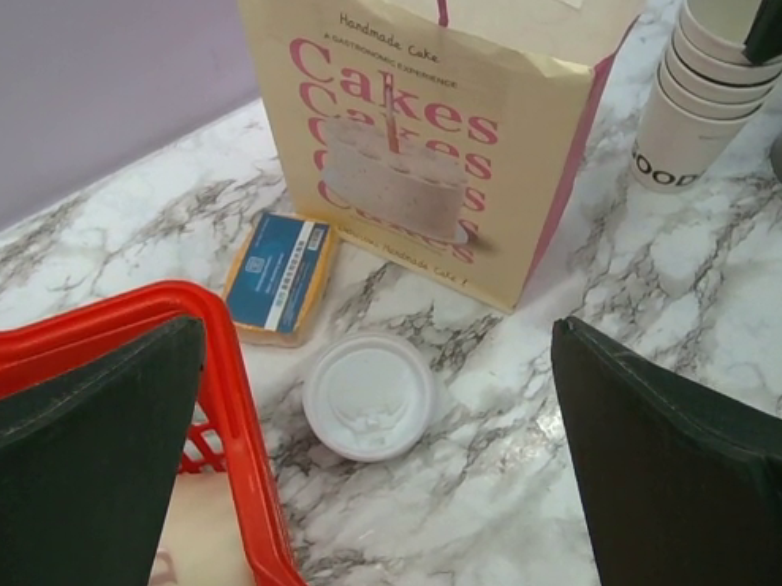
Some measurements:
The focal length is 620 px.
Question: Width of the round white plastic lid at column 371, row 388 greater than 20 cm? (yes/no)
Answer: No

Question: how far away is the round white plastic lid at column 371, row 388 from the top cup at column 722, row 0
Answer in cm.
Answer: I'd say 39 cm.

